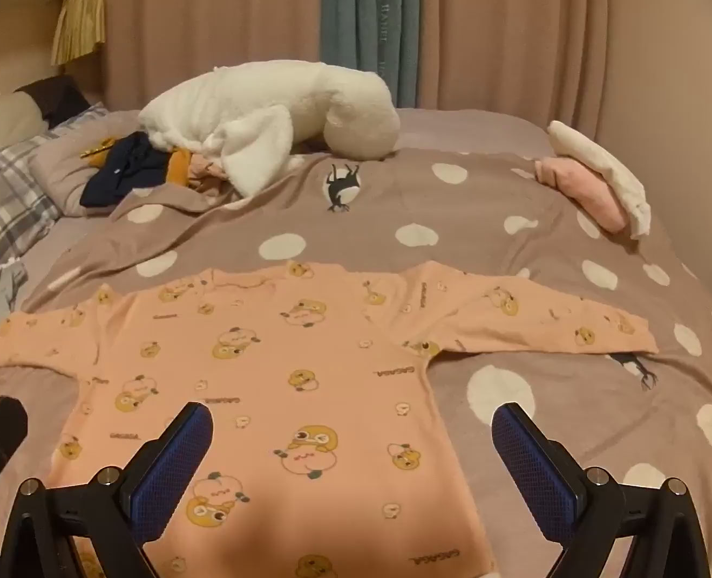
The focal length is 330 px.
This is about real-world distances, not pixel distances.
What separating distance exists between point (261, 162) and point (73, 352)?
0.396 meters

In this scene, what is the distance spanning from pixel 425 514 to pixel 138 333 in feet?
1.069

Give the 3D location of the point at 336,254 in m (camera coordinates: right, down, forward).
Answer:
(-0.025, -0.045, 0.432)

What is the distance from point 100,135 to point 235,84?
0.487 m

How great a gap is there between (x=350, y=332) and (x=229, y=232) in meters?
0.273

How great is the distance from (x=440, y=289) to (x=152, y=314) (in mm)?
325

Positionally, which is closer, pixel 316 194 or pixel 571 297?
pixel 571 297

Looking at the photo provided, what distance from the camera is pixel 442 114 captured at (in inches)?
40.23

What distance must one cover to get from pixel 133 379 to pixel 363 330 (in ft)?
0.753

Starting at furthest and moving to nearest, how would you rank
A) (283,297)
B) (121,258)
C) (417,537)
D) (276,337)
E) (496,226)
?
(496,226) > (121,258) > (283,297) > (276,337) > (417,537)

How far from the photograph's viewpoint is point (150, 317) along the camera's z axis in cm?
32.6

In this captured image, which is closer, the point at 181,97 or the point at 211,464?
the point at 211,464

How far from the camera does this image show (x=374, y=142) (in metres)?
0.542

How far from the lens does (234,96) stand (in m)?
0.491

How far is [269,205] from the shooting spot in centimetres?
52.0

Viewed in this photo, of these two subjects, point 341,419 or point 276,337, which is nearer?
point 341,419

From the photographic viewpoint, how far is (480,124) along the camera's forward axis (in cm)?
94.3

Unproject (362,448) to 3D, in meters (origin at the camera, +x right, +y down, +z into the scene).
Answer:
(0.005, 0.113, 0.216)

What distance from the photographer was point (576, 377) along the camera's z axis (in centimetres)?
26.5

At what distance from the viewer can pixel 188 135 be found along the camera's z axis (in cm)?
53.6

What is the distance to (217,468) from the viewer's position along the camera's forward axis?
19.5 centimetres

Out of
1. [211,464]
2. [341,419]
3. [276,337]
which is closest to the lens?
[211,464]

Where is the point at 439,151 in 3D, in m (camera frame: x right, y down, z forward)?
(0.167, -0.280, 0.620)
